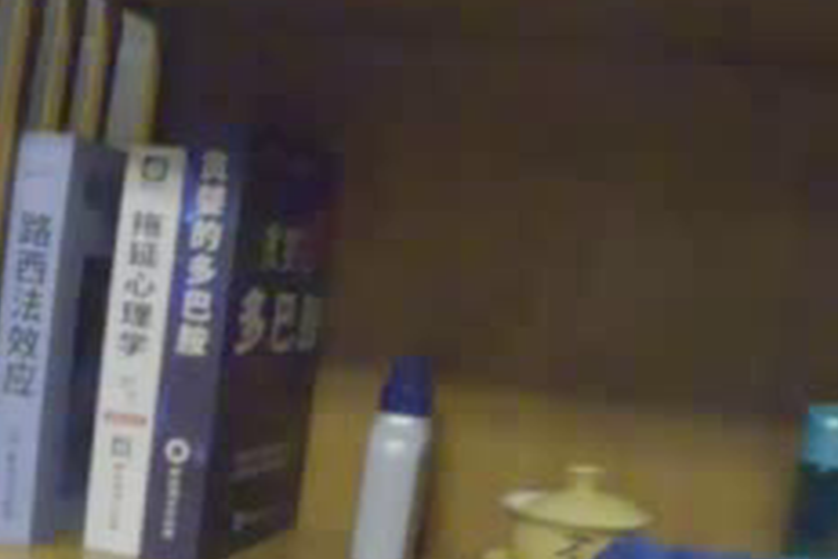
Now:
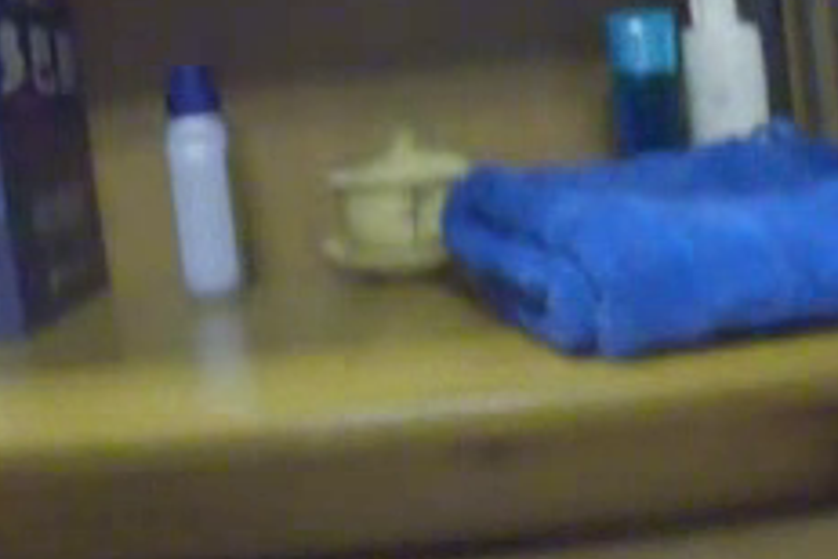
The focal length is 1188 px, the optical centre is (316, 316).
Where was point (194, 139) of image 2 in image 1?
[397, 434]
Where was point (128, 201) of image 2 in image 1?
[332, 458]
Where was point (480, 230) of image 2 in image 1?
out of view
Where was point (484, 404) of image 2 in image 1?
out of view
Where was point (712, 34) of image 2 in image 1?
out of view
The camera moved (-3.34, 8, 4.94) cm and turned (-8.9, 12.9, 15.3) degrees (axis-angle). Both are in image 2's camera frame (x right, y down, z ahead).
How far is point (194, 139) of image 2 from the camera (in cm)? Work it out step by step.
Same point in image 1: (397, 434)
Lens distortion: too large to triangulate
Depth by eye ≈ 59.8 cm
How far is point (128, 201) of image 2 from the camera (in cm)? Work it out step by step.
Same point in image 1: (332, 458)
Lens distortion: too large to triangulate
Depth by eye ≈ 70.8 cm
